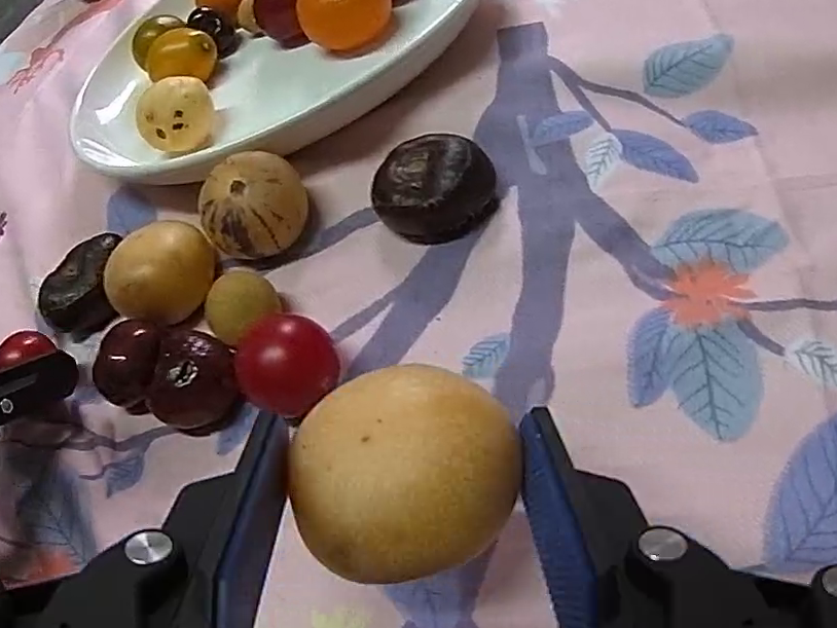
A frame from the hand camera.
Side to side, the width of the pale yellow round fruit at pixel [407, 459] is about 1.7 inches.
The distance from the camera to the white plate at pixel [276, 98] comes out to 12.1 inches.
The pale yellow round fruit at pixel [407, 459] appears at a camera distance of 4.0 inches.
